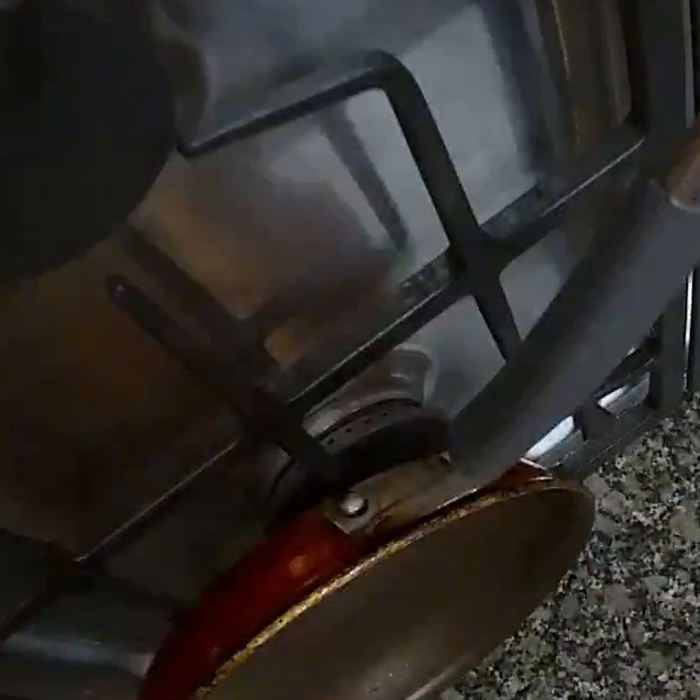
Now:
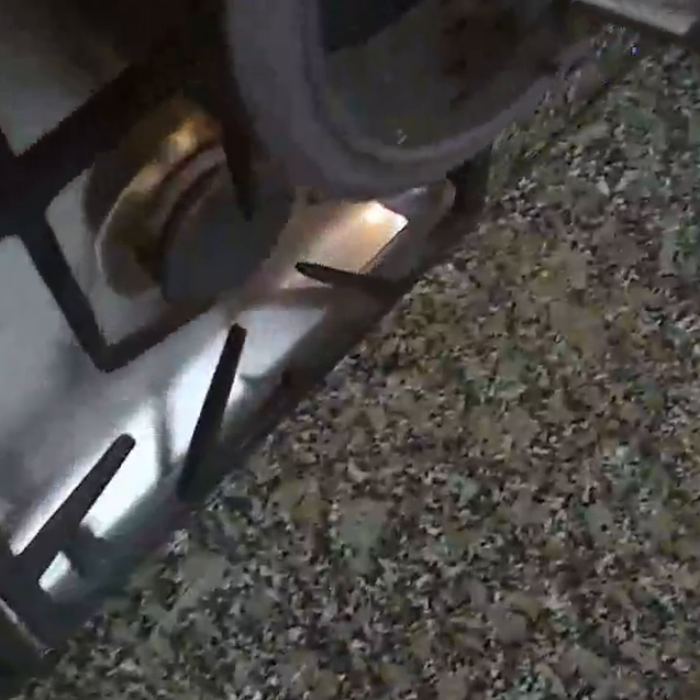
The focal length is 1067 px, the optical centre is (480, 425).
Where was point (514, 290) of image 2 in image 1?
out of view
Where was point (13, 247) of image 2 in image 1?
out of view
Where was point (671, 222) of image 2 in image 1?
out of view
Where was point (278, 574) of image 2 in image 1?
out of view
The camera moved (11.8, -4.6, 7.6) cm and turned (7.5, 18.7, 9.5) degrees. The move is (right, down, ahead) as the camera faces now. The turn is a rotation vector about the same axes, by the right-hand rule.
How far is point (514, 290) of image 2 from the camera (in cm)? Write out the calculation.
Same point in image 1: out of view, so can't triangulate
Depth ~ 62.7 cm
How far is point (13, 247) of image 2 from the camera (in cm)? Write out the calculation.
Same point in image 1: out of view, so can't triangulate
Depth ~ 29.6 cm
